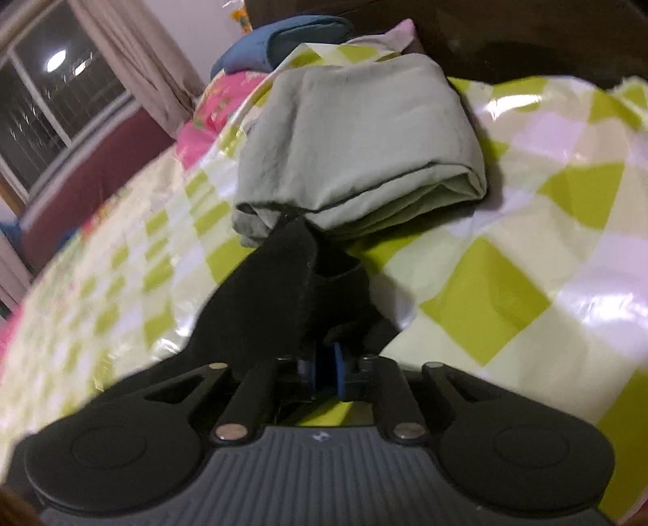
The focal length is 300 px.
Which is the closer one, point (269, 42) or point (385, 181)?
point (385, 181)

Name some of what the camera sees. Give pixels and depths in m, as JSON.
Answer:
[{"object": "pants", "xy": [280, 291], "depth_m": 0.145}, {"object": "folded grey-green garment", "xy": [357, 146], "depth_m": 0.216}]

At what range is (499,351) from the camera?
0.110 meters

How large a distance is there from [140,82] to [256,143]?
1.986 metres

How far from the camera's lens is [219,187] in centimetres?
43.8

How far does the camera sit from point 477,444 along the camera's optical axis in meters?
0.048

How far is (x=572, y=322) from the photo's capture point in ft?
0.322

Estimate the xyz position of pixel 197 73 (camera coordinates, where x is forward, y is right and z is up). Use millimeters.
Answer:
(1698, -865, 1405)

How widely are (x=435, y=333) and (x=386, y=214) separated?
9.0cm

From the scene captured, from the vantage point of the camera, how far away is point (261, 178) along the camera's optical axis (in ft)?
0.751

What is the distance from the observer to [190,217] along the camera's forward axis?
0.431 metres

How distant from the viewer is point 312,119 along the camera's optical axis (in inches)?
9.84

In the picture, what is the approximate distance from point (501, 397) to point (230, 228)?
320 millimetres

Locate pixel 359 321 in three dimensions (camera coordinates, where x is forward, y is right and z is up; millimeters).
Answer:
(136, 19, -23)

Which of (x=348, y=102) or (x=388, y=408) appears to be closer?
(x=388, y=408)

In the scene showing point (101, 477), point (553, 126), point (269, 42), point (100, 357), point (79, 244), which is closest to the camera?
point (101, 477)

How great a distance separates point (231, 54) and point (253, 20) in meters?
0.558

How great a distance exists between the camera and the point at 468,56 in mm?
364
